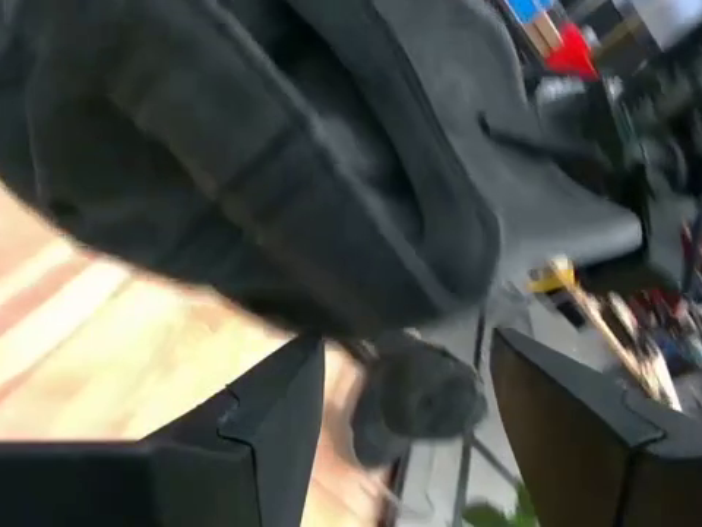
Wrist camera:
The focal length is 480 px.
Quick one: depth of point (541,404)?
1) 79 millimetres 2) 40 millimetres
1
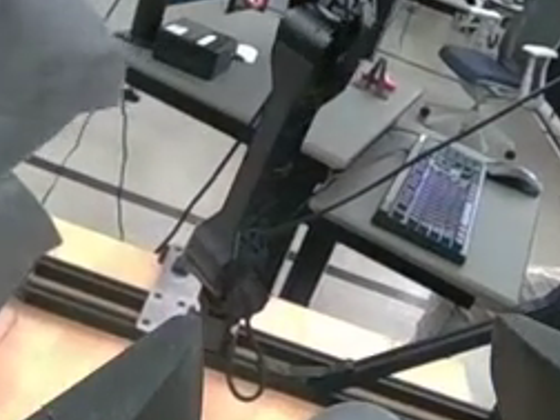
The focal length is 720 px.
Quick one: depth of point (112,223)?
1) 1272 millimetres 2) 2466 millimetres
2
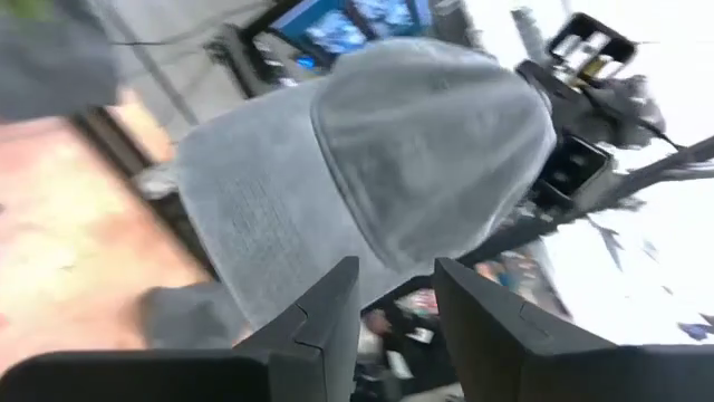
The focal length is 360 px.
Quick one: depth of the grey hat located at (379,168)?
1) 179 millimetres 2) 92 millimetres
1
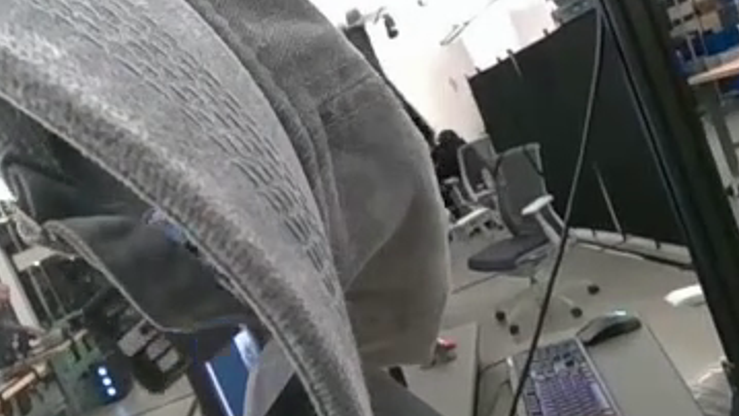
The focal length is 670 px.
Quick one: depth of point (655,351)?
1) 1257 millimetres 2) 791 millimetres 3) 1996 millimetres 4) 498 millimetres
1
